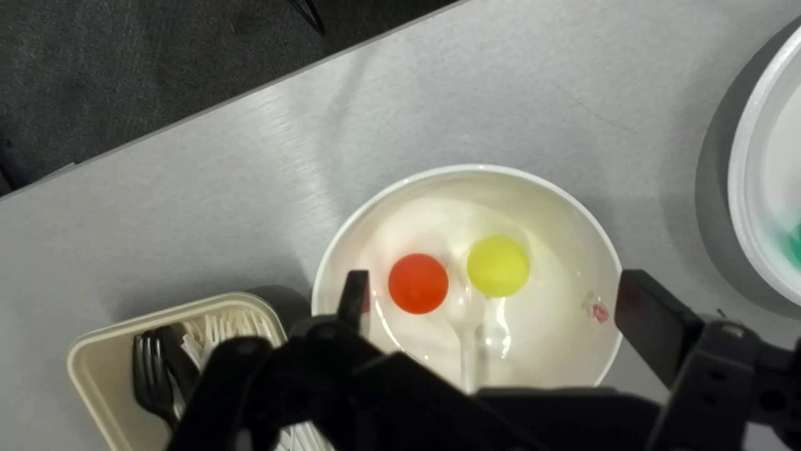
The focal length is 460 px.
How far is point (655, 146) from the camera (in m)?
0.304
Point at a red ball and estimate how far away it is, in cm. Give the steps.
Position in the image: (418, 284)
Endpoints: (418, 253), (418, 314)
Apparent size = 314 − 253 = 61 px
Actual size ≈ 3.9 cm
Distance from the camera = focal length × actual size ÷ apparent size = 460 × 3.9 ÷ 61 = 29.4 cm
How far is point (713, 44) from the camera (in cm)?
28.5
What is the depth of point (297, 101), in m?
0.302
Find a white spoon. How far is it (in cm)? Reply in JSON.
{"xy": [468, 351], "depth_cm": 30.8}
